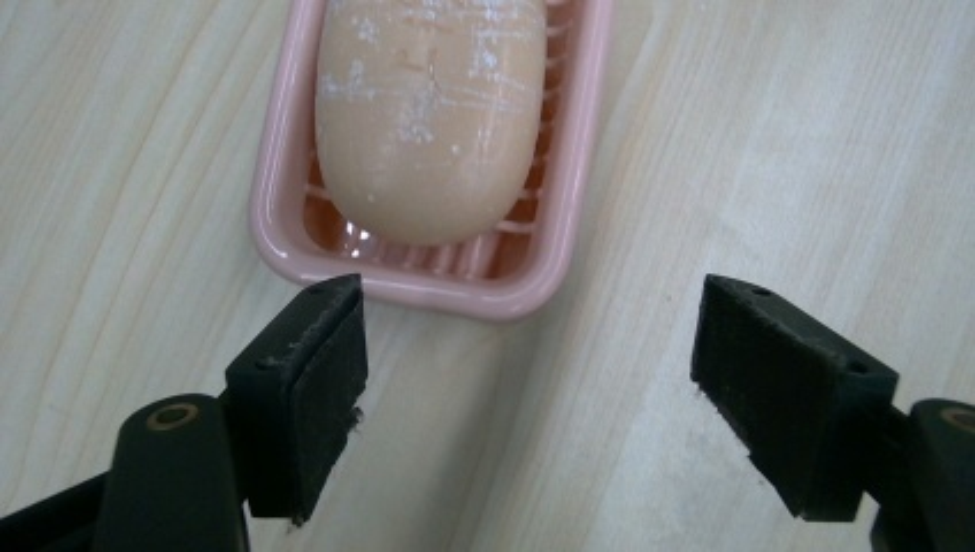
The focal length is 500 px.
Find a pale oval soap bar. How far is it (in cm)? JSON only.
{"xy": [431, 63], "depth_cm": 11.6}
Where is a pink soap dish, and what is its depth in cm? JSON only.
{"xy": [493, 290], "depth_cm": 12.3}
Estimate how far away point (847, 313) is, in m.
0.153
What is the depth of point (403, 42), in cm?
11.6
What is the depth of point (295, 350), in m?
0.070
